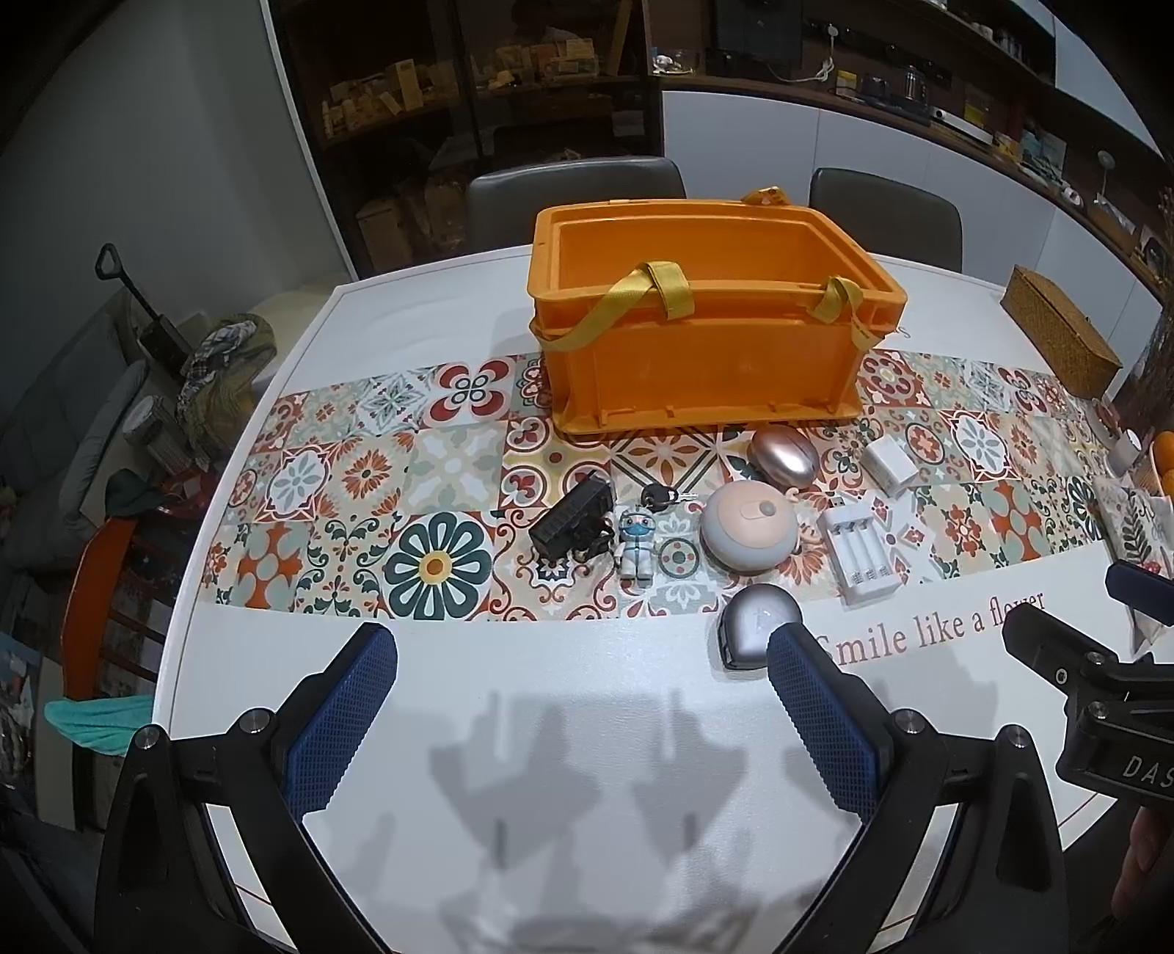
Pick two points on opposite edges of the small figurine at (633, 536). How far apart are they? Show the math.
Physical span ≈ 5.0 cm
Edge pixels: (632, 579), (635, 506)
Span in pixels = √((635 - 632)² + (579 - 506)²) = 73 px
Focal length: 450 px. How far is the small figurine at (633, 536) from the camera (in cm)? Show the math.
Distance from the camera = focal length × physical span / span in pixels = 450 × 5.0 / 73 = 30.8 cm
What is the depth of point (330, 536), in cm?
36.0
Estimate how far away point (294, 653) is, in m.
0.300
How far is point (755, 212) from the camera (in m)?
0.364
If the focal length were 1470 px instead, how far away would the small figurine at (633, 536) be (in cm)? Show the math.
Distance from the camera = focal length × physical span / span in pixels = 1470 × 5.0 / 73 = 100.7 cm
